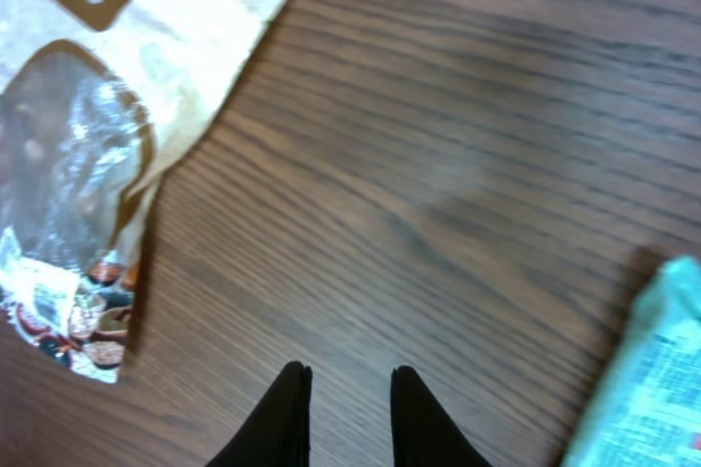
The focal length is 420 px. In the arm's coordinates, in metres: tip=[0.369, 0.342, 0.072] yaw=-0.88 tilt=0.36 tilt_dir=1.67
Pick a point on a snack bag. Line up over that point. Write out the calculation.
Snack bag: pixel (94, 78)
Spot straight below the gripper: (421, 277)
Offset right in the image ≈ -0.121 m
Offset up in the image ≈ 0.075 m
Image right, in the arm's axes = (cos(yaw), sin(yaw)) = (cos(-0.88), sin(-0.88)) = (0.637, -0.771)
Image up, in the arm's axes = (-sin(yaw), cos(yaw)) = (0.771, 0.637)
Move = offset right * image right + offset up * image up = -0.121 * (0.637, -0.771) + 0.075 * (0.771, 0.637) = (-0.019, 0.141) m
Goal = tip + move = (0.369, 0.342) + (-0.019, 0.141) = (0.350, 0.483) m
Length of the move = sqrt((-0.019)^2 + 0.141^2) = 0.142 m
Lined up to begin with (within 0.02 m)? 0.142 >= 0.02, so no
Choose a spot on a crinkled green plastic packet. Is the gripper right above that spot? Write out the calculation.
Crinkled green plastic packet: pixel (684, 410)
Spot straight below the gripper: (421, 277)
Offset right in the image ≈ 0.082 m
Offset up in the image ≈ -0.021 m
Image right, in the arm's axes = (cos(yaw), sin(yaw)) = (cos(-0.88), sin(-0.88)) = (0.637, -0.771)
Image up, in the arm's axes = (-sin(yaw), cos(yaw)) = (0.771, 0.637)
Move = offset right * image right + offset up * image up = 0.082 * (0.637, -0.771) + (-0.021) * (0.771, 0.637) = (0.036, -0.077) m
Goal = tip + move = (0.369, 0.342) + (0.036, -0.077) = (0.405, 0.265) m
Length of the move = sqrt(0.036^2 + (-0.077)^2) = 0.085 m
Lined up (within 0.02 m)? 0.085 >= 0.02, so no
